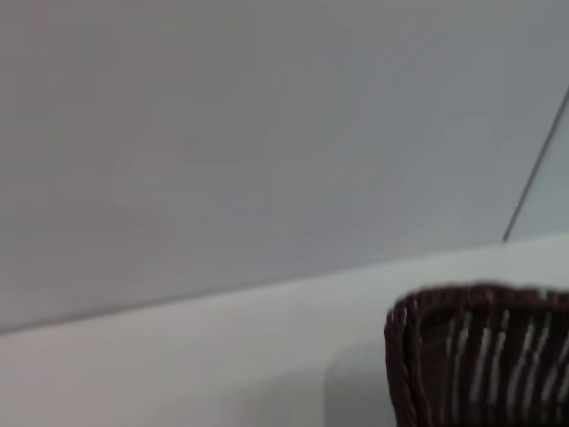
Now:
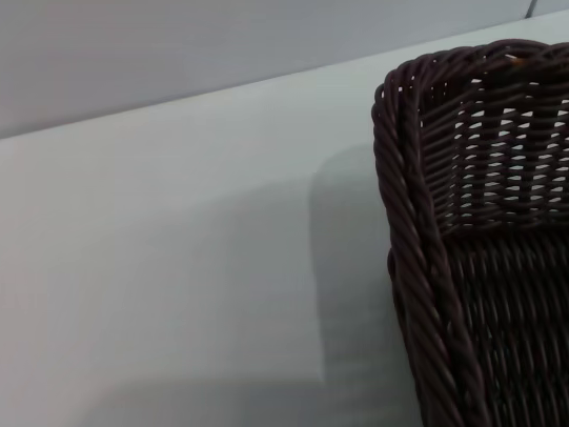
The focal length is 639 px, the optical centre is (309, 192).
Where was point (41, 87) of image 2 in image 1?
[108, 279]
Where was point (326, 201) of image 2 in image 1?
[337, 391]
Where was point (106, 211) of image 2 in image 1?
[148, 389]
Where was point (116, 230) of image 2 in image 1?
[155, 407]
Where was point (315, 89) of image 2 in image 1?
[329, 289]
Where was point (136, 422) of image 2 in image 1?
out of view
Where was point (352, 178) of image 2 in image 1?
[359, 371]
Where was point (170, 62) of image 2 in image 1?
[215, 263]
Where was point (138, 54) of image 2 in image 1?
[191, 256]
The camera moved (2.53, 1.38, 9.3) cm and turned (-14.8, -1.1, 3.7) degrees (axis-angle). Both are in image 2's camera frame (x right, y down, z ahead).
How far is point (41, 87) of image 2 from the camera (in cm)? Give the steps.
Same point in image 1: (108, 279)
Lens distortion: small
With the camera's turn undone = (108, 279) rotated by (14.8, 1.1, -3.7) degrees = (123, 125)
Parallax in x = 123 - 41 = 82 px
Pixels from centre = 123 - 309 = -186 px
Depth = (focal length · move right - pixels from centre · move ahead) / parallax = (639 · 2.53 - (-186) · 9.3) / 82 = (1616.67 - (-1729.8)) / 82 = 3346.47 / 82 = 40.8 cm
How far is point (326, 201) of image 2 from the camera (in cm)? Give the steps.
Same point in image 1: (337, 391)
Lens distortion: small
With the camera's turn undone = (337, 391) rotated by (14.8, 1.1, -3.7) degrees = (355, 218)
Parallax in x = 355 - 326 = 29 px
Pixels from centre = 355 - 309 = 46 px
Depth = (focal length · move right - pixels from centre · move ahead) / parallax = (639 · 2.53 - 46 · 9.3) / 29 = (1616.67 - 427.8) / 29 = 1188.87 / 29 = 41.0 cm
